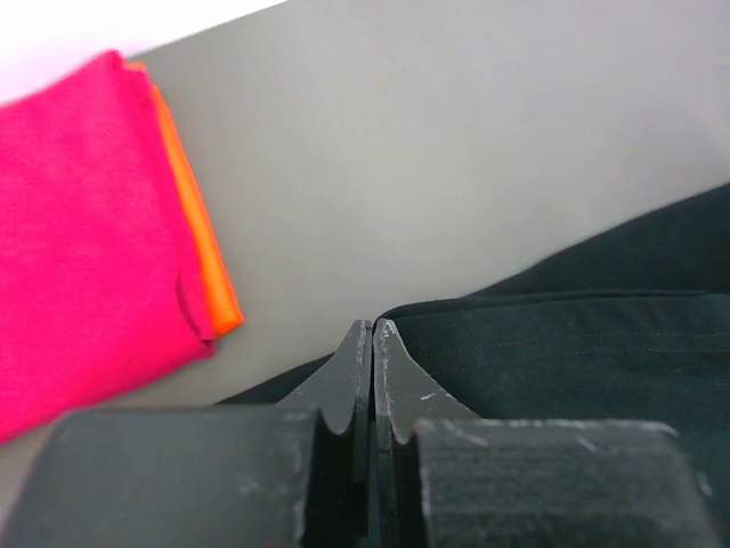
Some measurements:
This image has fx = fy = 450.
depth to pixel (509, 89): 28.1 centimetres
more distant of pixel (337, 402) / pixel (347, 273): pixel (347, 273)
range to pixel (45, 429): 23.2 centimetres
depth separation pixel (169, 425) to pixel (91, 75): 23.2 centimetres
